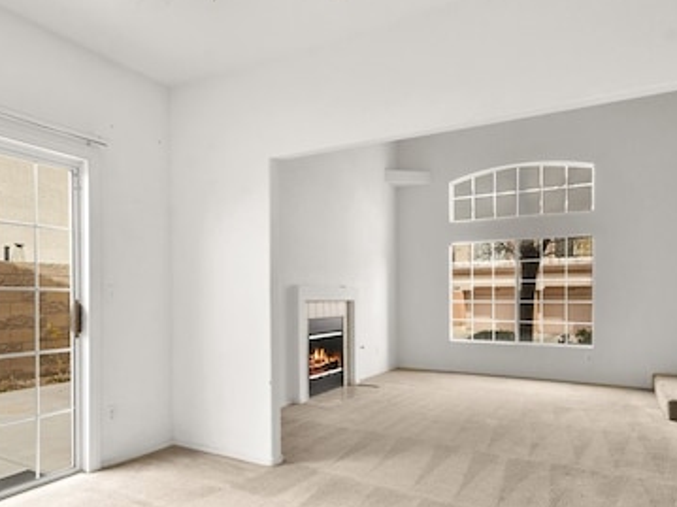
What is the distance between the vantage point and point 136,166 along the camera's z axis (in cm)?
377

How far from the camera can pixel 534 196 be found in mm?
7926

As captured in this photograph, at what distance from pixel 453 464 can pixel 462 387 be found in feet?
10.4

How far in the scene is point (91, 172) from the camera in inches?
131

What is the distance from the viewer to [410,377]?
7.46 meters

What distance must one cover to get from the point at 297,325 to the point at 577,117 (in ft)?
15.5

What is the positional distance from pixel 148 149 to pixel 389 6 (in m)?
1.95

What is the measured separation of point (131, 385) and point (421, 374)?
5131 millimetres

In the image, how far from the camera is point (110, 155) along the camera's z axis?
353cm

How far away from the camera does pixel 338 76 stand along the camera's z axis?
3657 millimetres

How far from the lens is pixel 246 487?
3.11 m

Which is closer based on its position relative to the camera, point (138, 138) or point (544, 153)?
point (138, 138)

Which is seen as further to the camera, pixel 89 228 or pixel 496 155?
pixel 496 155

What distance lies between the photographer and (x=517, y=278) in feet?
26.1

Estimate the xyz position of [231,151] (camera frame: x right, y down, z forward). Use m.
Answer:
(-0.84, -0.77, 3.91)

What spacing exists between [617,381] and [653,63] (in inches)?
212

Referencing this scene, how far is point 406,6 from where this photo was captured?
3.38 m

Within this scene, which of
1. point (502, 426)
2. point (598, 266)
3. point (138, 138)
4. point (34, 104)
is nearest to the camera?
point (34, 104)

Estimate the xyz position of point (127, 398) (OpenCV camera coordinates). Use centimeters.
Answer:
(-157, 108, 354)

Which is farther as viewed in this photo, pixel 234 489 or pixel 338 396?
pixel 338 396

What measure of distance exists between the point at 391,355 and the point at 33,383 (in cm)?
597

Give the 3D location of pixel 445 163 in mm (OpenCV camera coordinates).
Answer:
(1501, -1318, 8386)

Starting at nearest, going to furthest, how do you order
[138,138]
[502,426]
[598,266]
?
1. [138,138]
2. [502,426]
3. [598,266]
